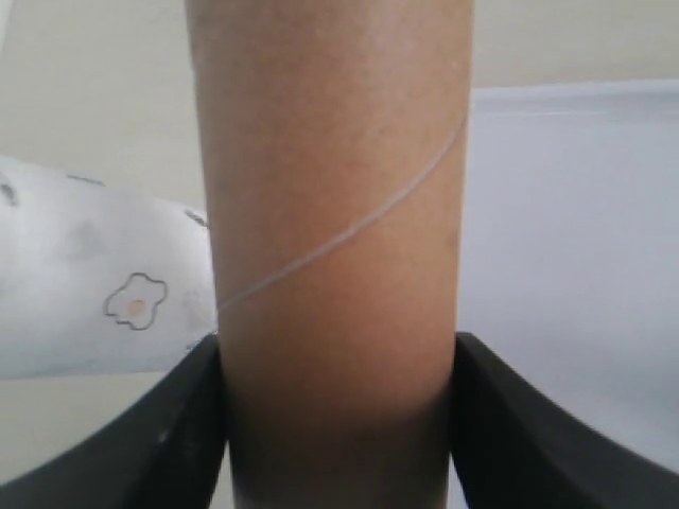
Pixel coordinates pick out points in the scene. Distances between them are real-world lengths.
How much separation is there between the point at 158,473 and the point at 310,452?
30 mm

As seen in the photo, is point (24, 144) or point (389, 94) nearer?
point (389, 94)

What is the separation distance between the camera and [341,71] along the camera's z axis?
0.252ft

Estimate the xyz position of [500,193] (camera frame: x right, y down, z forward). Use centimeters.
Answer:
(9.1, -2.3, 29.5)

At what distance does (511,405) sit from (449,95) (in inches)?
2.02

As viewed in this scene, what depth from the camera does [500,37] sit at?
1.036 feet

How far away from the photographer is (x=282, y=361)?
0.091 meters

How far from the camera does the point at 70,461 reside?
0.068 m

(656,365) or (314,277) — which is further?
(656,365)

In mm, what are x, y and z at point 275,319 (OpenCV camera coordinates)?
(-11, 15, 89)

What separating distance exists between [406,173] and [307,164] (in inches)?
0.63

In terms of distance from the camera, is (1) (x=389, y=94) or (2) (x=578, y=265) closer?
(1) (x=389, y=94)

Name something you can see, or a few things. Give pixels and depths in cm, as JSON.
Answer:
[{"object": "tube", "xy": [334, 212], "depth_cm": 8.2}]

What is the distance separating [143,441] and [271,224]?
36 mm

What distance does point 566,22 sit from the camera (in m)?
0.294

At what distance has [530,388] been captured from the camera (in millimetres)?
93

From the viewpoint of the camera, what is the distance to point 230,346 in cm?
9.8

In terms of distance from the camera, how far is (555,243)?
27.3cm
